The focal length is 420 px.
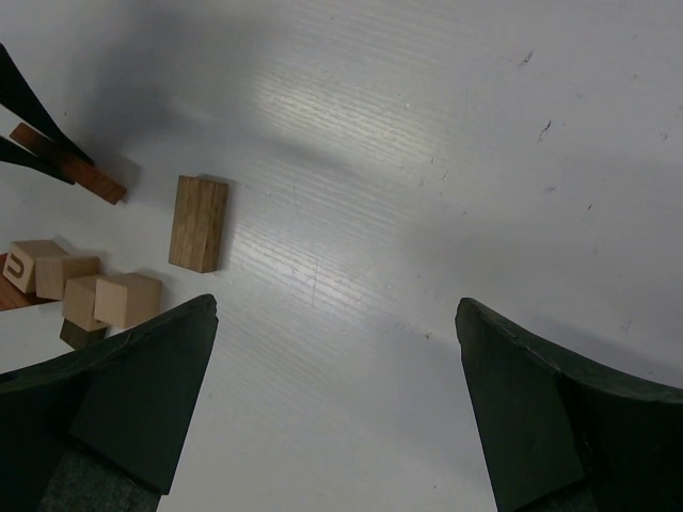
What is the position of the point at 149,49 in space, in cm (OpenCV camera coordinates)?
(-13.8, -14.1, 28.6)

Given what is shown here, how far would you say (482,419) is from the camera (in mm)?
119

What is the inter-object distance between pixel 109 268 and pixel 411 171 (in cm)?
24.2

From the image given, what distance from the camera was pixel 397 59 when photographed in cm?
22.6

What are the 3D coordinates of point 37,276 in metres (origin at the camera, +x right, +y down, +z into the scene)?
(-0.230, 0.017, 0.305)

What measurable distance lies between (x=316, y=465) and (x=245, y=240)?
5.94 inches

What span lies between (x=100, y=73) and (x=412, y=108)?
0.237 meters

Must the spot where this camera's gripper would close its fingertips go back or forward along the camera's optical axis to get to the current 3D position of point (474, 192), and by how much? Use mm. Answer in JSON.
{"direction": "forward", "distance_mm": 68}

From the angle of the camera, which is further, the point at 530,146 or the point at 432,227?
the point at 432,227

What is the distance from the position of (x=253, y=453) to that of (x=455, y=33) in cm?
28.6

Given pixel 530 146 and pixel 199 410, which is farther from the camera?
pixel 199 410

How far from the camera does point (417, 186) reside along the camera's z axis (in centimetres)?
22.8

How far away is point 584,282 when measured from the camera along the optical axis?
20.2cm

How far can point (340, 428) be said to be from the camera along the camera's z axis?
25.7 centimetres

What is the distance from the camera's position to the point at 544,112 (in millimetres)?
202

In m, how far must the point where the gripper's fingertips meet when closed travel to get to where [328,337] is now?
0.111

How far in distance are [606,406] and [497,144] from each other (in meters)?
0.173

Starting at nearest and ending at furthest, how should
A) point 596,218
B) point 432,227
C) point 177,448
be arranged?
point 177,448
point 596,218
point 432,227

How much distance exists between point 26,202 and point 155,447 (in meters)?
0.341

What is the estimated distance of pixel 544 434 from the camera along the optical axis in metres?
0.081

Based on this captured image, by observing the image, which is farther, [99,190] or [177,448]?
[99,190]

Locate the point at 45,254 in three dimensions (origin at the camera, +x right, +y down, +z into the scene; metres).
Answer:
(-0.233, 0.000, 0.317)

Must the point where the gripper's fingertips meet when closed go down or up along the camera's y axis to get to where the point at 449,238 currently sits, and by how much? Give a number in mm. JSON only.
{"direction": "up", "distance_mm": 27}

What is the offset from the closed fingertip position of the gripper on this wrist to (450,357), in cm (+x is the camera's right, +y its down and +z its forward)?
(6.0, 3.8, 8.0)

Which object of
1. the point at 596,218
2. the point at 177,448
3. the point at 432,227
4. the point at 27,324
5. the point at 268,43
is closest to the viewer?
the point at 177,448

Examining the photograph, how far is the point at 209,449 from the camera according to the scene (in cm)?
29.8

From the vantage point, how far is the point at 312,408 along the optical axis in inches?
10.38
